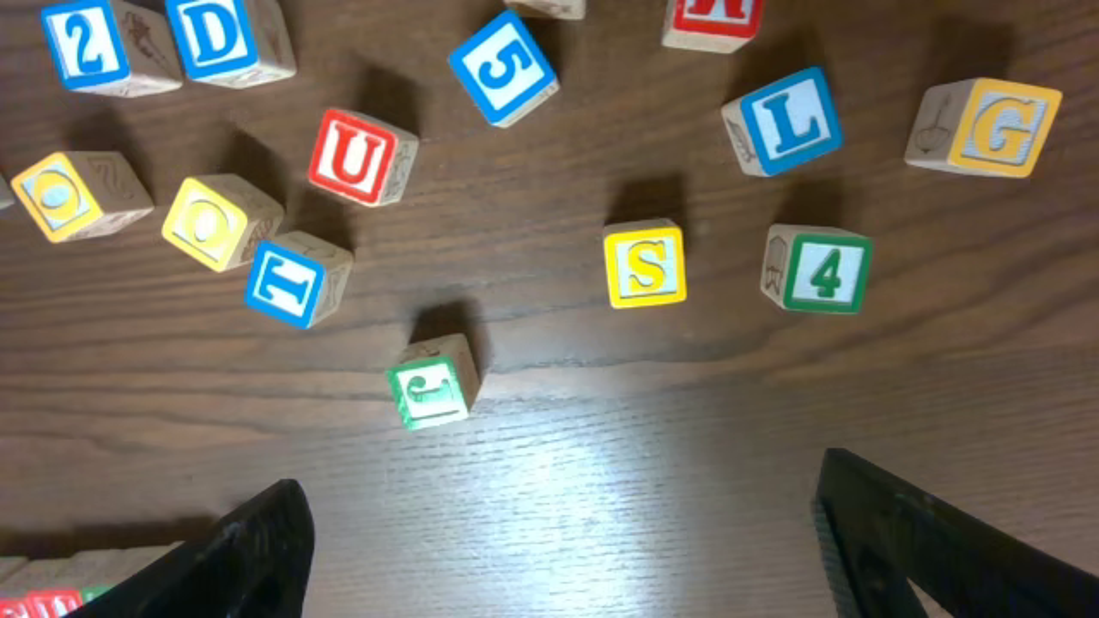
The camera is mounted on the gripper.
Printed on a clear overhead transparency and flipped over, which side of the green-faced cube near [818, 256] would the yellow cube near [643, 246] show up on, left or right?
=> Right
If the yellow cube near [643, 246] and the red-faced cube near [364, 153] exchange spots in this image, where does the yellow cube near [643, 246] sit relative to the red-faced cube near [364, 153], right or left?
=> Left
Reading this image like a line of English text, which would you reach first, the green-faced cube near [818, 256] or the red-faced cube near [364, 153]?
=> The red-faced cube
